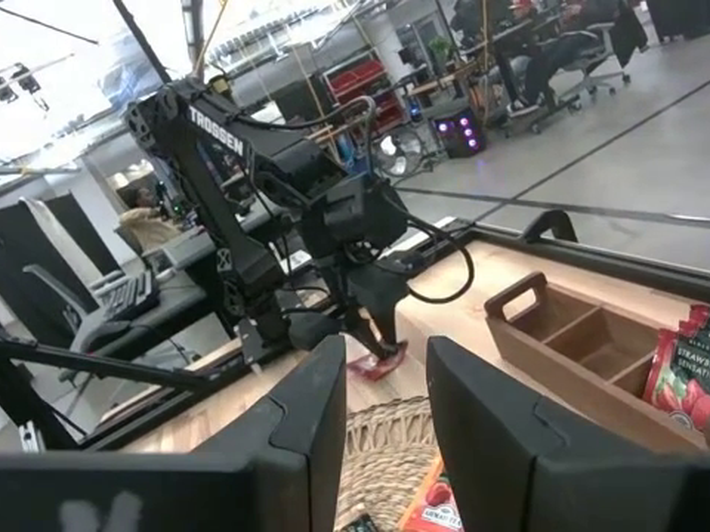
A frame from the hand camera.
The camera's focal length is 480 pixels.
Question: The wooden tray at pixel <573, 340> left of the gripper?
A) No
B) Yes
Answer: A

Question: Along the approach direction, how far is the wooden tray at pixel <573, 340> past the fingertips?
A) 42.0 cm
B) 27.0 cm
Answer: B

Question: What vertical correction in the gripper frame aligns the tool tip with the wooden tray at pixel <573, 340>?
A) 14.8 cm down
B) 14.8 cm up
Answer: A

